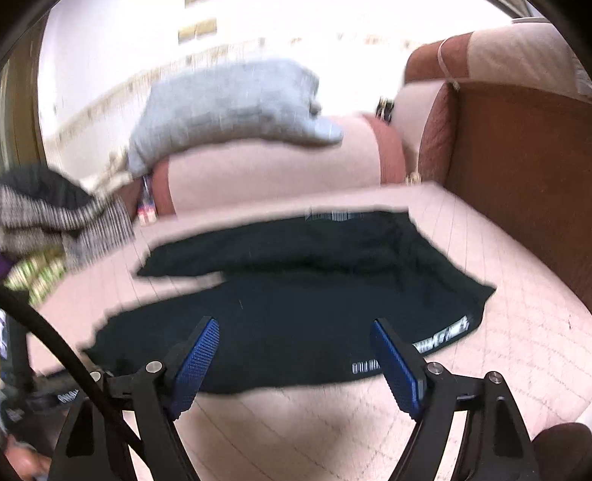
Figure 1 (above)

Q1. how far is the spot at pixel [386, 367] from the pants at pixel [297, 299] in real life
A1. It comes to 20 centimetres.

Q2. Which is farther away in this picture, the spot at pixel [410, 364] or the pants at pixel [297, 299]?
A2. Farther: the pants at pixel [297, 299]

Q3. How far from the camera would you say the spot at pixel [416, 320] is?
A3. I'd say 22 centimetres.

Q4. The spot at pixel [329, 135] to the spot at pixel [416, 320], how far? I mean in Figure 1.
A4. That's roughly 51 centimetres.

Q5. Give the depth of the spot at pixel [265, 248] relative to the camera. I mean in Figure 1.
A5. Around 37 centimetres.

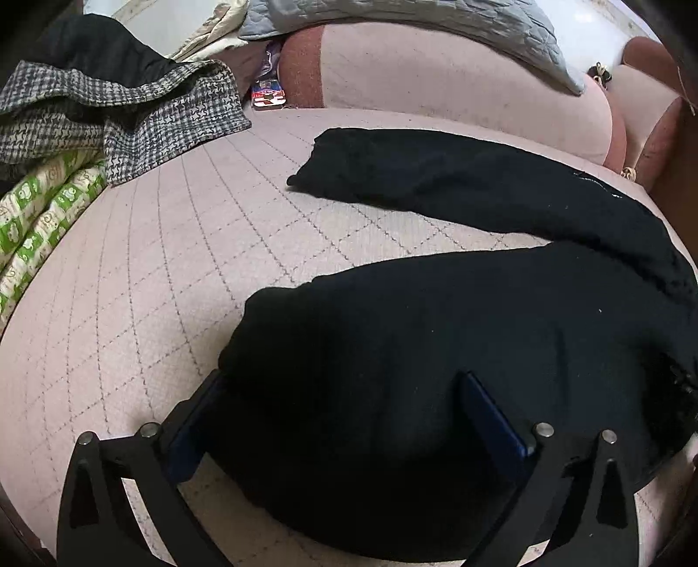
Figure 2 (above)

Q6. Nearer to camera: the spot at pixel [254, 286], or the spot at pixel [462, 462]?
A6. Looks like the spot at pixel [462, 462].

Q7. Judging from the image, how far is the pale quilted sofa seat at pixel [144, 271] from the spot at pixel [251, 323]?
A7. Somewhere around 11 centimetres.

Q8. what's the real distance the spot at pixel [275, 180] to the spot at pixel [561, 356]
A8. Looks like 24 centimetres.

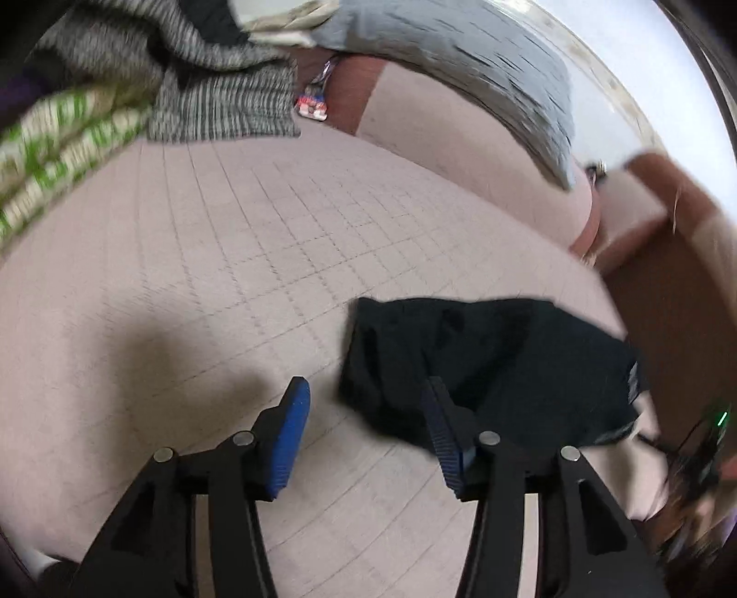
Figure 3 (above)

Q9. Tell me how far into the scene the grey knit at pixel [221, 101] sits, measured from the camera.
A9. Somewhere near 30 centimetres.

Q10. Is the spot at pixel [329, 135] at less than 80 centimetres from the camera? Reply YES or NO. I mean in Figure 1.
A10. YES.

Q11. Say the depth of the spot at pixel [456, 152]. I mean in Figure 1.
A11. 55 centimetres from the camera.

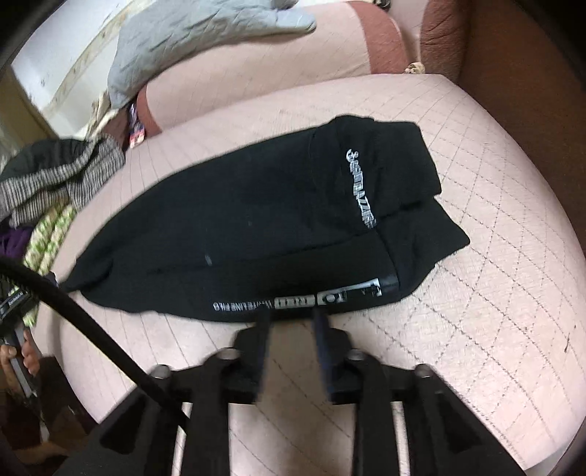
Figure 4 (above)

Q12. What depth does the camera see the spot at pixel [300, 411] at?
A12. About 14 centimetres.

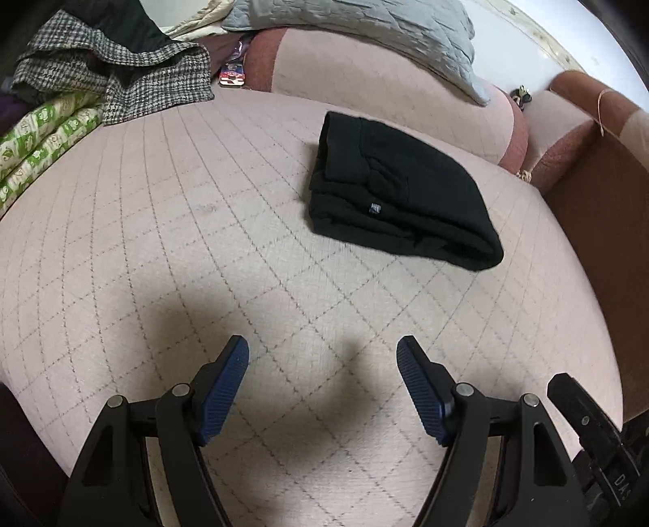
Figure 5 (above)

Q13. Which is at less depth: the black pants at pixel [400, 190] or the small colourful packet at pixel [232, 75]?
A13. The black pants is closest.

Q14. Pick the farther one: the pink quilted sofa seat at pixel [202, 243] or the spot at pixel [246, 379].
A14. It would be the pink quilted sofa seat at pixel [202, 243].

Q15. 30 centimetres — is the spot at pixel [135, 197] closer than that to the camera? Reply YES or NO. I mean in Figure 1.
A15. NO.

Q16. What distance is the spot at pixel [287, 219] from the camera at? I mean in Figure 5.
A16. About 21 centimetres.

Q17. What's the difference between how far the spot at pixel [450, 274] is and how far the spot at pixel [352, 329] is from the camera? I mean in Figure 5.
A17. Approximately 5 centimetres.

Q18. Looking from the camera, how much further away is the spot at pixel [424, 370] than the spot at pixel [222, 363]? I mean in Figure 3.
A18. 4 centimetres farther.

